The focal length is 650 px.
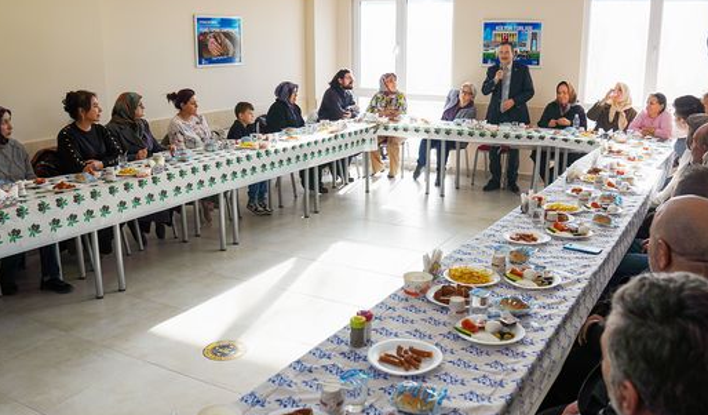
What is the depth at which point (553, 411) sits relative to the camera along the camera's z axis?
2265 mm

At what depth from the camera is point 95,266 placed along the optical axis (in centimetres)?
432

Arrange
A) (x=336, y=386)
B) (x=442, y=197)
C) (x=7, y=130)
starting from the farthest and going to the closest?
(x=442, y=197), (x=7, y=130), (x=336, y=386)

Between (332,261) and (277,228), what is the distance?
3.57ft

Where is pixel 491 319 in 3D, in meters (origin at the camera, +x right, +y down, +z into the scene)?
(0.49, 0.40, 2.30)

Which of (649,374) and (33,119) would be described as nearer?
(649,374)

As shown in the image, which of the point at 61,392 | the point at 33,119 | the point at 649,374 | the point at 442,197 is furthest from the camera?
the point at 442,197

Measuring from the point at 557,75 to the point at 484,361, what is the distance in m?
6.44

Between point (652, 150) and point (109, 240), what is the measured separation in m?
4.68

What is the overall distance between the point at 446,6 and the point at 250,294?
546 cm

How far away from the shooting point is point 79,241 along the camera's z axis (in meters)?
4.62

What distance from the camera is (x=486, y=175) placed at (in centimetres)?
820

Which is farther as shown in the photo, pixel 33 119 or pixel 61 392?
pixel 33 119

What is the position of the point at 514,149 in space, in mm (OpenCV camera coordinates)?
(1823, -657, 7322)

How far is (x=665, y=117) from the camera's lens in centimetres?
632

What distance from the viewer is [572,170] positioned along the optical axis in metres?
4.59

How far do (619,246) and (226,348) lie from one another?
217cm

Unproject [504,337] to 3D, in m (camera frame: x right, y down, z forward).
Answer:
(0.51, 0.44, 2.18)

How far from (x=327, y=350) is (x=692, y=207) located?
1.21m

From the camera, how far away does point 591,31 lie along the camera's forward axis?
300 inches

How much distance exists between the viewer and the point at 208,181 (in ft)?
16.1

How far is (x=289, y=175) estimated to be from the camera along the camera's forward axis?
7916mm

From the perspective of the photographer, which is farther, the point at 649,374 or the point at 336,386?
the point at 336,386
